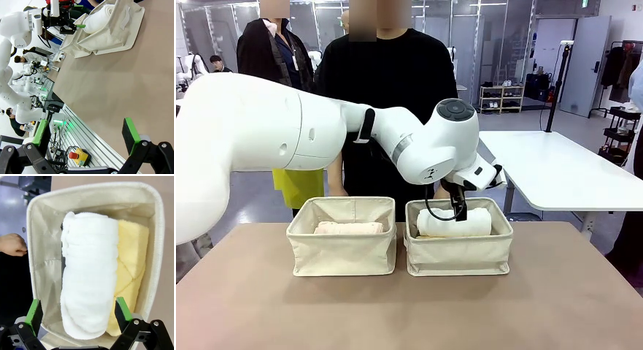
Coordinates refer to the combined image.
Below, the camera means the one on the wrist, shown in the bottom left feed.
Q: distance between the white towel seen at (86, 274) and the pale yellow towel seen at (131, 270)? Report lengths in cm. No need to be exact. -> It comes to 9 cm.
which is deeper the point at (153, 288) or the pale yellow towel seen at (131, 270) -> The pale yellow towel seen at (131, 270) is farther.
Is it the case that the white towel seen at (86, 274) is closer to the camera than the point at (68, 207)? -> Yes.
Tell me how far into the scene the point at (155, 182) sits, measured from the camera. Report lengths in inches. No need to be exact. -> Roughly 8 in from the viewpoint.
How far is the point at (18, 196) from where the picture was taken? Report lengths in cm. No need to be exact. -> It's 132 cm away.
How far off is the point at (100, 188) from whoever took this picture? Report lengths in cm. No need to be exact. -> Around 16 cm.
